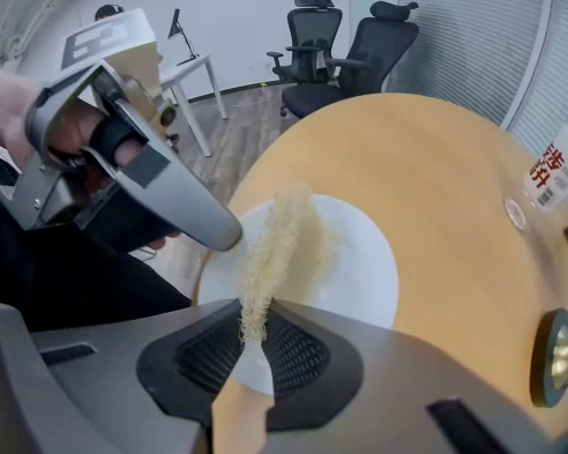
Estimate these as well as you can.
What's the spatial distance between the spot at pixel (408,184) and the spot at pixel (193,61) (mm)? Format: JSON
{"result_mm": 1794}

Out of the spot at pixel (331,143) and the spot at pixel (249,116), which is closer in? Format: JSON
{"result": "spot at pixel (331,143)"}

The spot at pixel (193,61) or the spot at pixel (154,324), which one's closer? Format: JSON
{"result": "spot at pixel (154,324)"}

